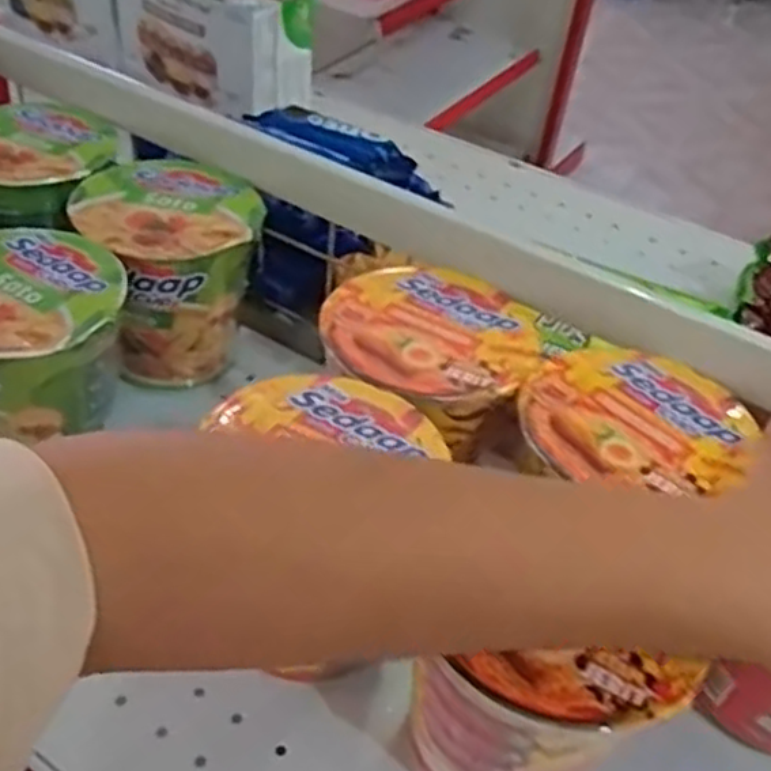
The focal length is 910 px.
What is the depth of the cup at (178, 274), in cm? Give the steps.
Edges: (165, 159), (165, 388)
Actual span ≈ 14.0 cm
Span in the image = 388 − 159 = 229 px
Depth = focal length × actual span / span in the image = 910 × 14.0 / 229 = 55.6 cm
